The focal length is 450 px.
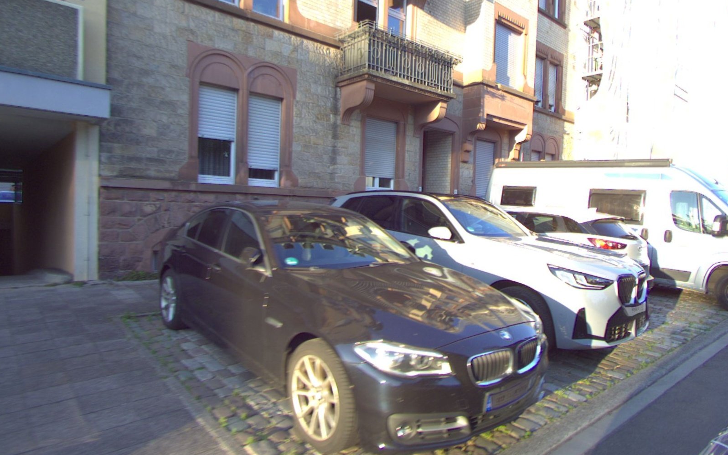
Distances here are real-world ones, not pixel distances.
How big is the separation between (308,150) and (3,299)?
5844 millimetres

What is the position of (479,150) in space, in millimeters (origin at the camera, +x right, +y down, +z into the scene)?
(3661, -2337, 14264)

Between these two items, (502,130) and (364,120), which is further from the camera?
(502,130)

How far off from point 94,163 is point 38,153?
19.4 ft

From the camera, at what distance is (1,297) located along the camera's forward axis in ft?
19.5

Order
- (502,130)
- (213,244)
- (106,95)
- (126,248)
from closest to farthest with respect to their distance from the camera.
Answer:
(213,244) → (106,95) → (126,248) → (502,130)

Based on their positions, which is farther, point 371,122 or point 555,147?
point 555,147

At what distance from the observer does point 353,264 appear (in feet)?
12.0

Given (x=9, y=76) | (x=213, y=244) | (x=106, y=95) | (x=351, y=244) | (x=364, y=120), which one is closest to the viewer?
(x=213, y=244)

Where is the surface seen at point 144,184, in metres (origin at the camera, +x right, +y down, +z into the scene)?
(-3.68, -0.69, 7.57)

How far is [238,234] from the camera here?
4.15m

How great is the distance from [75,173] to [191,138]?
6.34 ft

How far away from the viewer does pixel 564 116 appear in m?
17.2

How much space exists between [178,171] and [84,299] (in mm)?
2829

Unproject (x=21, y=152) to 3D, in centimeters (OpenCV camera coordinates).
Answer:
(-863, -182, 1135)

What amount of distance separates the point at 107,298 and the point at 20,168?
13341 millimetres

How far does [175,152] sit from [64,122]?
169 cm

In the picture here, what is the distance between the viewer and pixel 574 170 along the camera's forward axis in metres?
9.50

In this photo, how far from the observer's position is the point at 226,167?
952 cm

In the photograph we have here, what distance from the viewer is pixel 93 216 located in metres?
7.25

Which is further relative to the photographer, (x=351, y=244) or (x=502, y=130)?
(x=502, y=130)

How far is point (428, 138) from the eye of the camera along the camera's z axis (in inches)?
552

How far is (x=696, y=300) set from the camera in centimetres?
809
